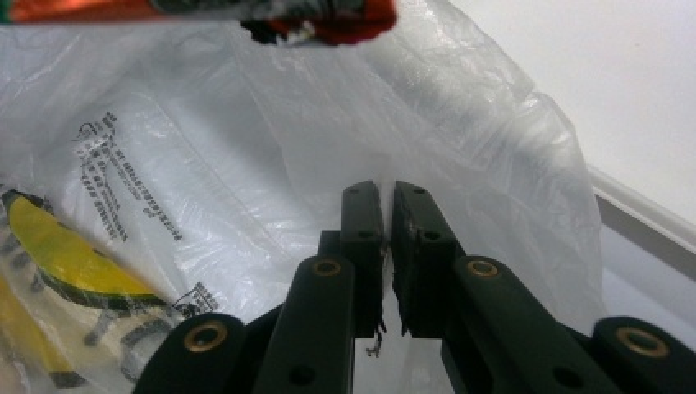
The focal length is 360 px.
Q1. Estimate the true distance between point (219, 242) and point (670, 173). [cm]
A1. About 19.8 cm.

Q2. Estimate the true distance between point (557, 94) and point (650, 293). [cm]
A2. About 10.4 cm.

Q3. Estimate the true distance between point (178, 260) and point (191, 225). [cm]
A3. About 1.7 cm.

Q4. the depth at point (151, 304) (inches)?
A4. About 5.7 in.

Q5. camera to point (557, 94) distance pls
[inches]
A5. About 7.2 in.

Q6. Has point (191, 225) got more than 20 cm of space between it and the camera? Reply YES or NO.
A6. NO.

